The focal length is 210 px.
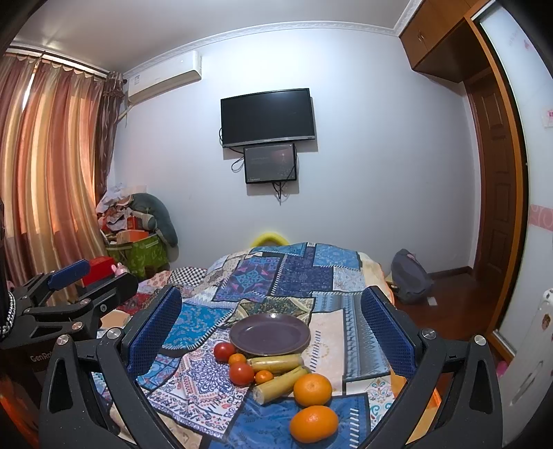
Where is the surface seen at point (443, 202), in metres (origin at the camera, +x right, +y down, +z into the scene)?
(1.577, -0.244, 1.464)

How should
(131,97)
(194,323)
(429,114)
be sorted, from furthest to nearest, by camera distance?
(131,97)
(429,114)
(194,323)

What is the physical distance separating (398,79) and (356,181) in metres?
1.095

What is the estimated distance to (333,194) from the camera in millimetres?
1609

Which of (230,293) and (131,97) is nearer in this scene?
(230,293)

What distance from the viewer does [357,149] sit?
150.7 cm

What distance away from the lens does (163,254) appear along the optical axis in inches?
70.26

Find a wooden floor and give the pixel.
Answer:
[460, 303]

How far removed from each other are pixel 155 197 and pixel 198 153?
21.82 inches

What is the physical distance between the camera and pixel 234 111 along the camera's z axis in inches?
59.40

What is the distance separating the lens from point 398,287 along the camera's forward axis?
57.27 inches

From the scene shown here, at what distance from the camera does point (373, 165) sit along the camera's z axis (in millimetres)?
1512

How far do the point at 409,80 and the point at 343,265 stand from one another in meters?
1.846

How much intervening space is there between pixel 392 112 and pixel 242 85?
129.9cm

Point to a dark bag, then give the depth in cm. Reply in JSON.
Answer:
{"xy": [411, 282], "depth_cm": 137.0}

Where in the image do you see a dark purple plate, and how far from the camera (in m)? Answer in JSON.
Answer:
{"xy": [270, 334], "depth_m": 0.492}

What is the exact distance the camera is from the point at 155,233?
1.702 metres

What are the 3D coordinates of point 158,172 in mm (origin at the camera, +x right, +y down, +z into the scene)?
(-1051, -528, 1768)

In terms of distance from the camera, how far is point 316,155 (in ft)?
5.143

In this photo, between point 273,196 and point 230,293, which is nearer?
point 230,293
